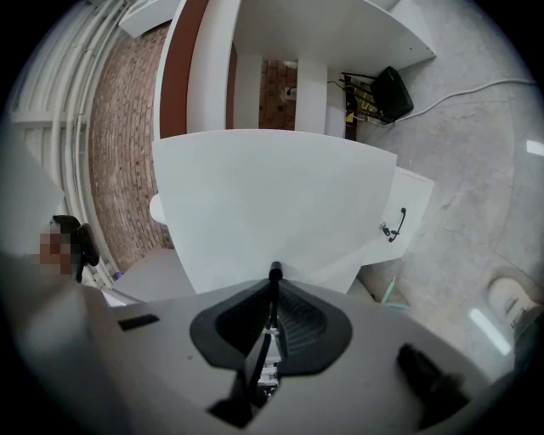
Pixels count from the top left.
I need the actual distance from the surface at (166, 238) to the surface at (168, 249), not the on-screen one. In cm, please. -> 11.0 cm
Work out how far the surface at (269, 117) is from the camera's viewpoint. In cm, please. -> 69.3 cm
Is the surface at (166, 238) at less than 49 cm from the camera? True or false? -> false
